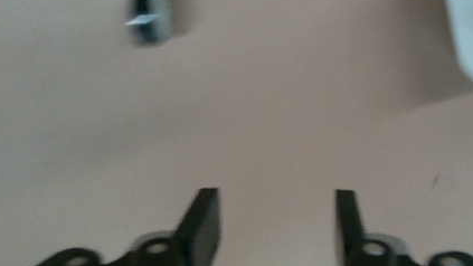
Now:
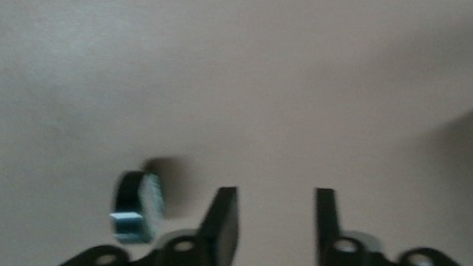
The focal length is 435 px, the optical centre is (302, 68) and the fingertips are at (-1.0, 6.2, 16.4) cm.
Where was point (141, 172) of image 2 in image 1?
out of view
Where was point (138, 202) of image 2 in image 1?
[152, 9]
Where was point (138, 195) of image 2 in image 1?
[151, 4]
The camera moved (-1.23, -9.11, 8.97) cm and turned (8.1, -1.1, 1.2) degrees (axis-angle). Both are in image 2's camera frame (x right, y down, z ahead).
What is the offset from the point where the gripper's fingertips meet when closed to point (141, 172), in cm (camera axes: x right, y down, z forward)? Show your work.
In image 1: out of view, so can't triangulate
Depth by eye: about 31.6 cm
Right of the camera = (x - centre x) * depth / focal length = (141 - 302) * 31.6 / 435 = -11.7 cm
Down from the camera = (y - centre y) * depth / focal length = (172 - 68) * 31.6 / 435 = 7.6 cm
From the fingertips = (right, down, depth) - fingertips = (-11.7, 7.6, 31.6) - (-1.0, 6.2, 16.4) = (-10.7, 1.4, 15.2) cm
Between the fingers? no
